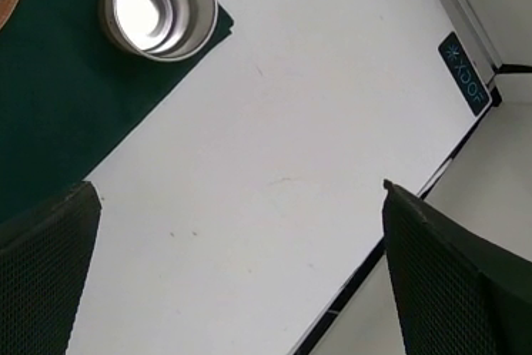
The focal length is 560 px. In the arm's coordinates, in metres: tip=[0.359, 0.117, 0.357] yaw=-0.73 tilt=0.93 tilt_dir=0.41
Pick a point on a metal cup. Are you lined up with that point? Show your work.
Metal cup: at (159, 6)
Spot straight below the gripper: (49, 124)
Error right in the image ≈ 0.091 m
Error up in the image ≈ 0.100 m
Image right, in the arm's axes = (cos(yaw), sin(yaw)) = (cos(-0.73), sin(-0.73)) = (0.745, -0.667)
Image up, in the arm's axes = (-sin(yaw), cos(yaw)) = (0.667, 0.745)
Move = error right * image right + error up * image up = 0.091 * (0.745, -0.667) + 0.100 * (0.667, 0.745) = (0.134, 0.014) m
New position = tip + move = (0.359, 0.117) + (0.134, 0.014) = (0.493, 0.131) m
Length of the move = sqrt(0.134^2 + 0.014^2) = 0.135 m
Lined up (within 0.02 m)? 0.135 >= 0.02, so no
